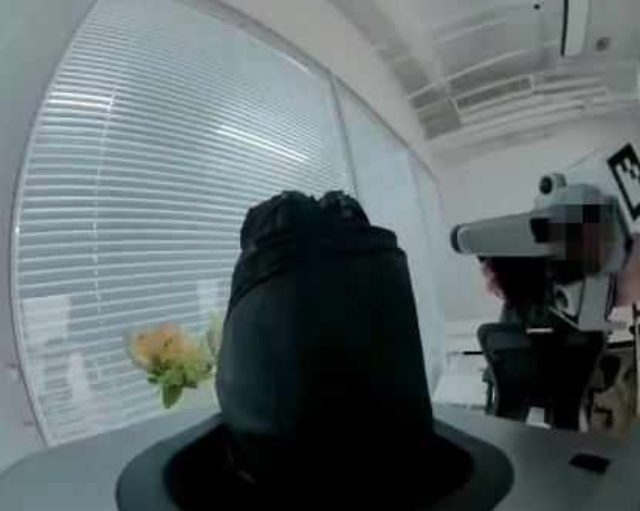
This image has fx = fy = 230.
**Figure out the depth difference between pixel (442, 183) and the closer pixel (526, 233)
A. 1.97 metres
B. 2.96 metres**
B. 2.96 metres

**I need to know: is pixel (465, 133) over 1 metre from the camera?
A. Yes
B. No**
A. Yes

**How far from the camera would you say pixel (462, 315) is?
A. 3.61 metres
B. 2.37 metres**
B. 2.37 metres

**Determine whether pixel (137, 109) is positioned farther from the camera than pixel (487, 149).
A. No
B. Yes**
A. No

